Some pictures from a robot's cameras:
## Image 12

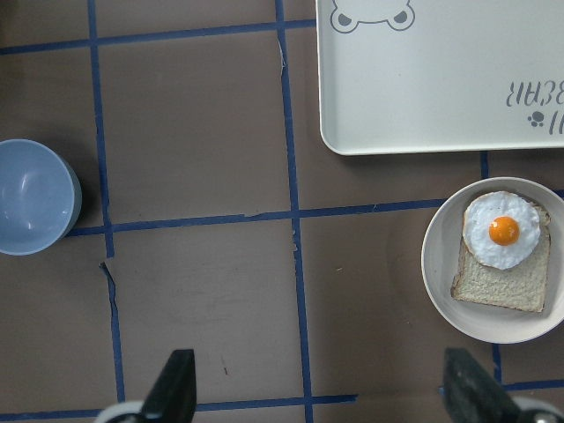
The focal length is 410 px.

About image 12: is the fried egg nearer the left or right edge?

Right.

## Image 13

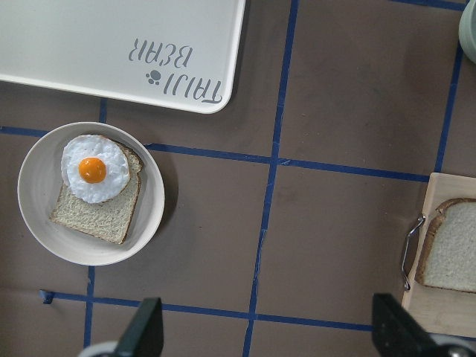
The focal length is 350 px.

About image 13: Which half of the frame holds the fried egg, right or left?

Left.

